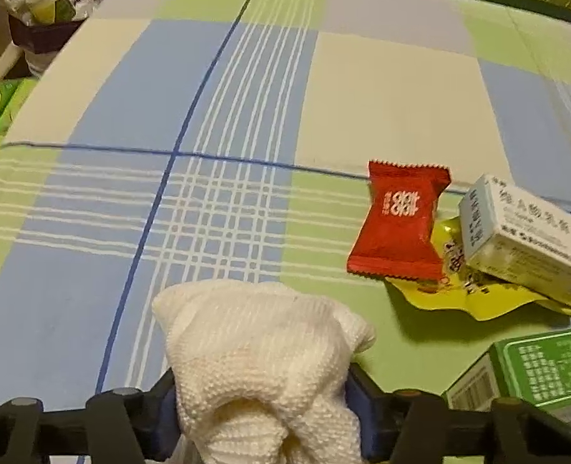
Where along the depth axis is the point at column 73, row 234, counting from the camera?
Answer: About 234 mm
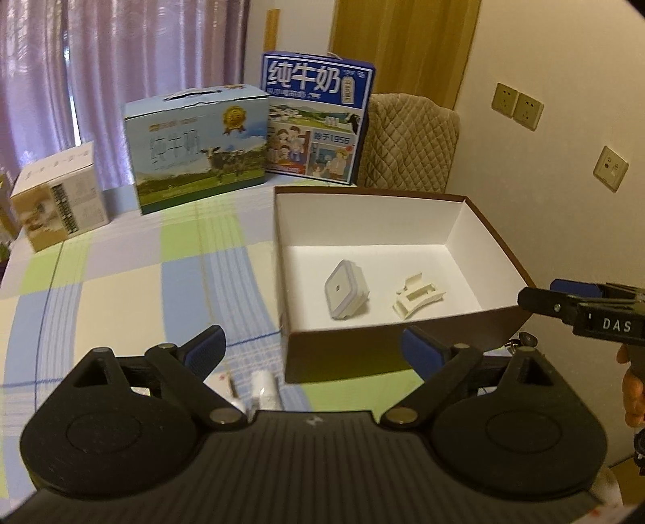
Where along the depth axis is the point at column 392, row 39, counting from the camera?
Answer: About 610 mm
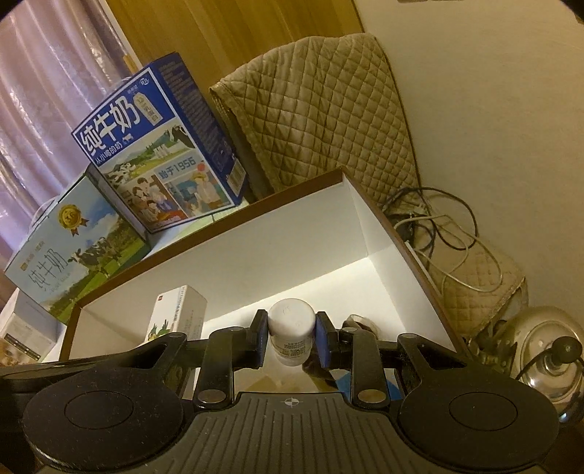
Where along the depth axis is the point at column 148, row 420, counting from the camera?
Answer: About 44 mm
